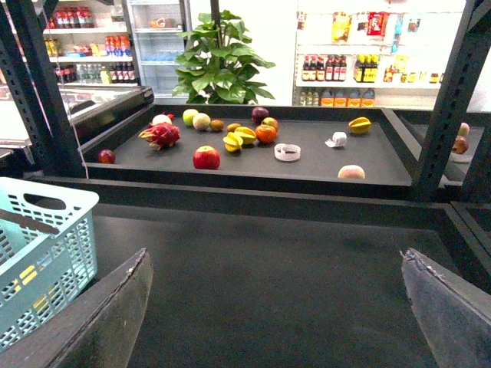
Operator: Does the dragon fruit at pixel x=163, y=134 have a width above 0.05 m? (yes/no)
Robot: Yes
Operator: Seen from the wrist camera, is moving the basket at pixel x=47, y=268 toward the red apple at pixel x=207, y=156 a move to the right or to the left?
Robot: Right
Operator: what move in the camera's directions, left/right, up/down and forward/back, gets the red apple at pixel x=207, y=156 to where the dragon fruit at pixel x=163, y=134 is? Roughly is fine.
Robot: 0.20 m left, 0.11 m up, 0.18 m forward
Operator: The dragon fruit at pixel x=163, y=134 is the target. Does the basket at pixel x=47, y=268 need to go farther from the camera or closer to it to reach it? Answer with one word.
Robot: Farther
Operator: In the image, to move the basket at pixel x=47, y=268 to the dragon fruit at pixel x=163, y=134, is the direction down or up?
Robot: Up
